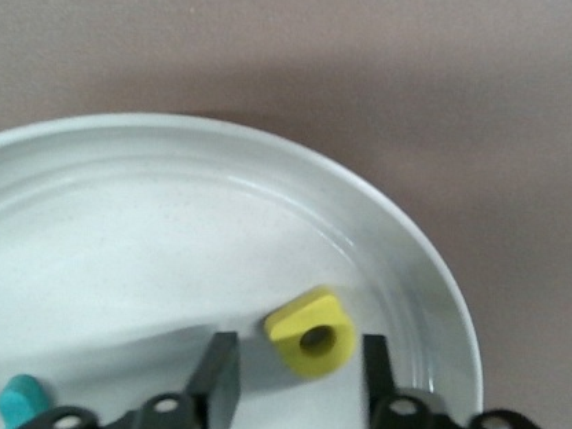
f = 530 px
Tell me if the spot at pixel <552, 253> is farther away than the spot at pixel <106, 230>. yep
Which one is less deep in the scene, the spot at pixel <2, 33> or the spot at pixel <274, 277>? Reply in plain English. Of the spot at pixel <2, 33> and the spot at pixel <274, 277>, the one in front from the camera's view is the spot at pixel <2, 33>.
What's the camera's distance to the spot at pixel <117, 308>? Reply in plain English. Seen from the camera, the spot at pixel <117, 308> lies at a depth of 16 cm.
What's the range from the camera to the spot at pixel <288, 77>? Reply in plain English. From the lens, the spot at pixel <288, 77> is about 16 cm away.
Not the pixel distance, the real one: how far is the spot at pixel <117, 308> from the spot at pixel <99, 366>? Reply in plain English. The real-world distance between the spot at pixel <117, 308> and the spot at pixel <99, 366> is approximately 2 cm.
